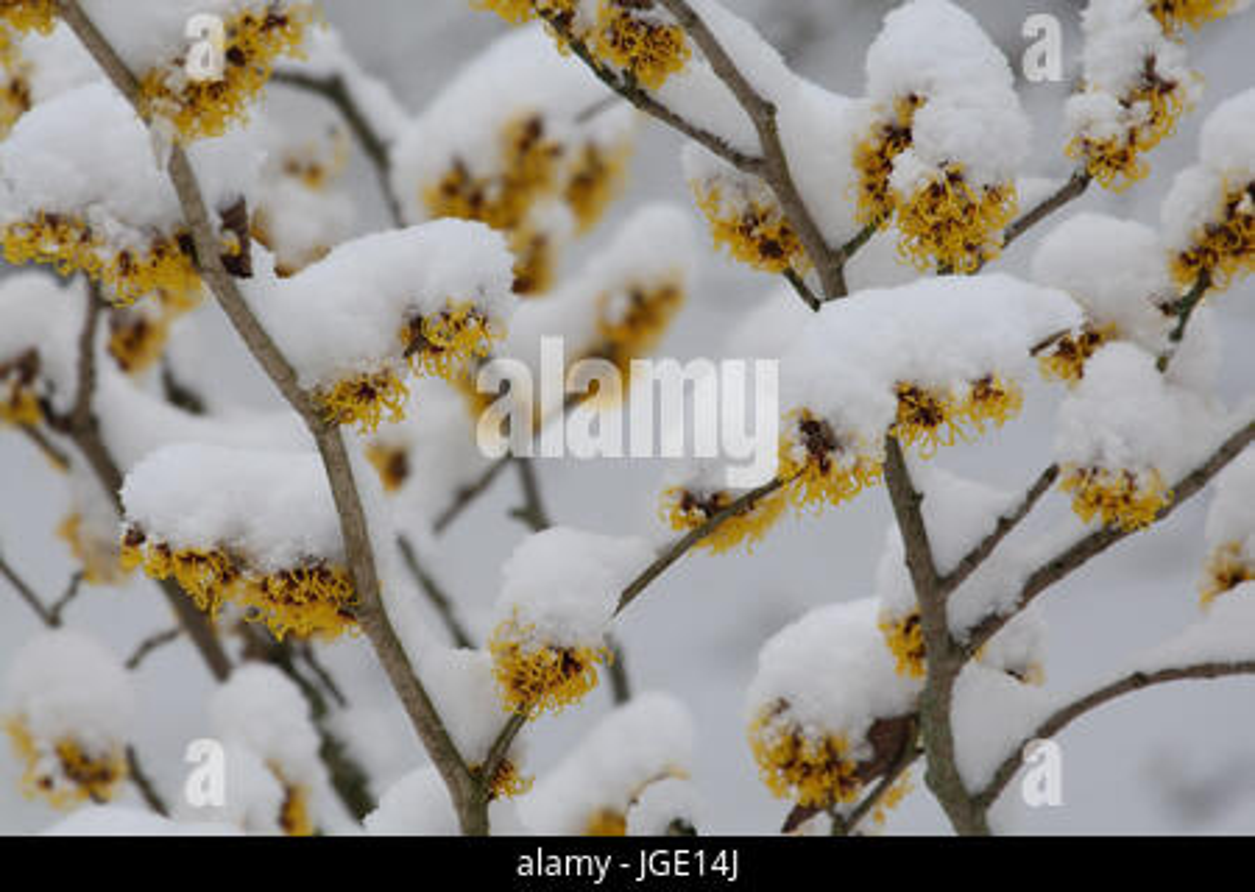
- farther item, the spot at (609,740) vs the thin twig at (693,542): the spot at (609,740)
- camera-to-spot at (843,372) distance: 44 centimetres
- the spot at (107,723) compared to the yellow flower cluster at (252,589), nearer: the yellow flower cluster at (252,589)
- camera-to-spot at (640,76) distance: 49 centimetres
